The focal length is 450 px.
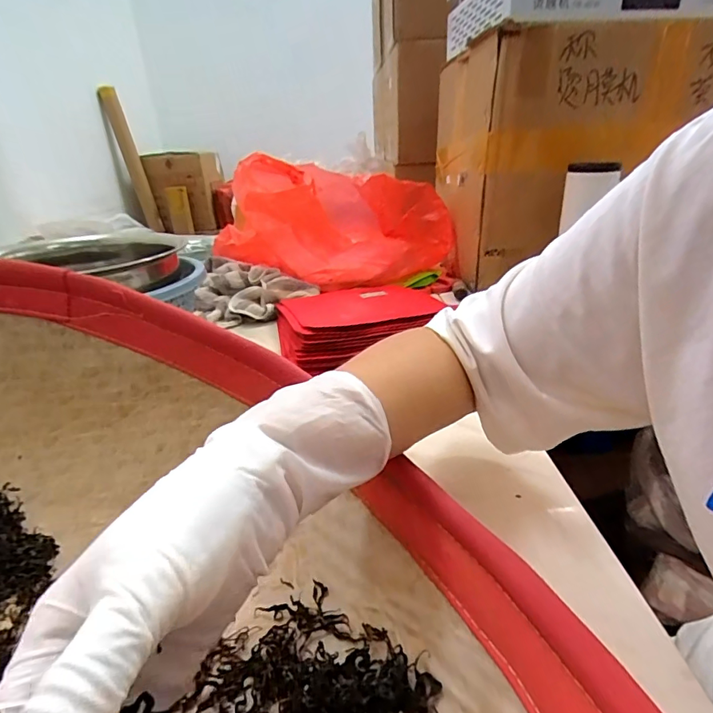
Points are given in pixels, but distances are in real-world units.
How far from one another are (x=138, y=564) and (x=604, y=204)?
277 mm

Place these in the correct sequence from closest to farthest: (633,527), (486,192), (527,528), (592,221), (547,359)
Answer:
1. (592,221)
2. (547,359)
3. (527,528)
4. (486,192)
5. (633,527)

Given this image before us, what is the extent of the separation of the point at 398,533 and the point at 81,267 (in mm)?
655

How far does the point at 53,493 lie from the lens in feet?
1.134

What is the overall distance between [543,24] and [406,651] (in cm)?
77.1

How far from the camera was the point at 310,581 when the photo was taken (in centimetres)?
29.1

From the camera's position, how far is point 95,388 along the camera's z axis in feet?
1.230

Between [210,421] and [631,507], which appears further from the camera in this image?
[631,507]

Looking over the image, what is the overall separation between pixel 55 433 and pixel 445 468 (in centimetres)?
32.2

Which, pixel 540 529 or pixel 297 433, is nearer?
pixel 297 433

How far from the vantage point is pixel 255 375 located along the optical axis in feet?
1.191

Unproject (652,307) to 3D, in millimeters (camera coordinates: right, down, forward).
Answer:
(147, -24, 225)

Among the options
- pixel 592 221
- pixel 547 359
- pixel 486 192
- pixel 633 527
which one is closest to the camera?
pixel 592 221

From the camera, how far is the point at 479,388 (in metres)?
0.334

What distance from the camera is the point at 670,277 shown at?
21.7 cm

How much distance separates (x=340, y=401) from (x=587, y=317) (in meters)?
0.150

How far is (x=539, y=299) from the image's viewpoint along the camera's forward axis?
0.285 m

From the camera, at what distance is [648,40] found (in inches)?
25.05

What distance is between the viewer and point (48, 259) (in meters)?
0.683

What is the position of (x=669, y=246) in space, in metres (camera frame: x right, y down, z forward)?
(0.148, -0.052, 0.215)

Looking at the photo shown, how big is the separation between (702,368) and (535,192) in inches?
23.33

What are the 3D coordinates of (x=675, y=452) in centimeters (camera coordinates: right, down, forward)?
(16.3, 4.9, 23.1)
